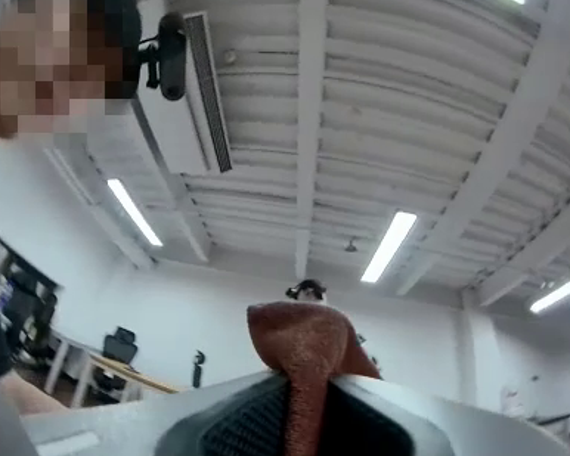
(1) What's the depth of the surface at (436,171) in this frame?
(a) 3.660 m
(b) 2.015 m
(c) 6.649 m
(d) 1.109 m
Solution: (b) 2.015 m
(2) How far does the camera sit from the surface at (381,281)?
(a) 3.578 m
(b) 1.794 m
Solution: (a) 3.578 m
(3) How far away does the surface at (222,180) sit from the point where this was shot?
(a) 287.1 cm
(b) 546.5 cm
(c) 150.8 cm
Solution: (a) 287.1 cm
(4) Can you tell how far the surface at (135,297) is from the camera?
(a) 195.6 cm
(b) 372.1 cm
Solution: (b) 372.1 cm
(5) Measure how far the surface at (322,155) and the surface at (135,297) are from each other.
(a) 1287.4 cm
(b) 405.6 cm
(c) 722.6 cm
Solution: (b) 405.6 cm
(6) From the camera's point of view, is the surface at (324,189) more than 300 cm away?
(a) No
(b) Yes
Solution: (a) No
